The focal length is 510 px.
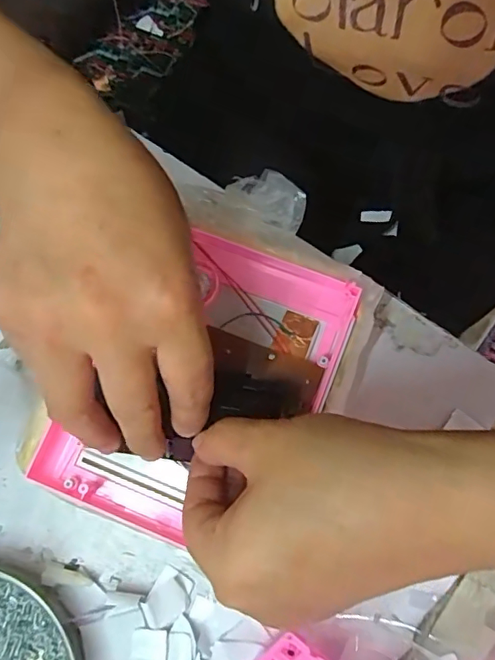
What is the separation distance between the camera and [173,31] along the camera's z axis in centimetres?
82.1

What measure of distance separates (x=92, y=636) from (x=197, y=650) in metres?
0.060

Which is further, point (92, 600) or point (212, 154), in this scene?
point (212, 154)

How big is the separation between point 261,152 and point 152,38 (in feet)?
1.558

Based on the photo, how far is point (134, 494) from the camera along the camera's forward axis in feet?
0.909

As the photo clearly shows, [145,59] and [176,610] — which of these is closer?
[176,610]

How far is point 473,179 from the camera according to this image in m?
0.379

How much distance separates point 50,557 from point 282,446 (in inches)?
7.75

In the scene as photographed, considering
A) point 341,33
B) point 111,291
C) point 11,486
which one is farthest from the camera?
point 11,486

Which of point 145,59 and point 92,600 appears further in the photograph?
point 145,59

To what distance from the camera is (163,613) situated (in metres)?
0.289

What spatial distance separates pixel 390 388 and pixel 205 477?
0.451 feet

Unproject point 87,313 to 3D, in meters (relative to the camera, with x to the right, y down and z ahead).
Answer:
(-0.055, -0.006, 0.177)

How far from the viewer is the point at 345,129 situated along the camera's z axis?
0.426 meters

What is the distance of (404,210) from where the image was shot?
16.09 inches

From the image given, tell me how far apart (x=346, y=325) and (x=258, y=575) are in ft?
0.486

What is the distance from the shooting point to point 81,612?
0.939 ft

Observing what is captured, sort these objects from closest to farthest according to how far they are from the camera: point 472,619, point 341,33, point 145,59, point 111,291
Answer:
point 111,291, point 341,33, point 472,619, point 145,59

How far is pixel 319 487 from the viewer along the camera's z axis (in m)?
0.168

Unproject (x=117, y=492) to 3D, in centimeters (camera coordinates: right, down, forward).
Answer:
(-7.1, 8.8, 27.6)

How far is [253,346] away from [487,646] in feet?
0.675

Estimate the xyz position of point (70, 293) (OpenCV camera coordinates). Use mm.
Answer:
(-61, -12, 178)

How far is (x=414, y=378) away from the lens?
315 millimetres
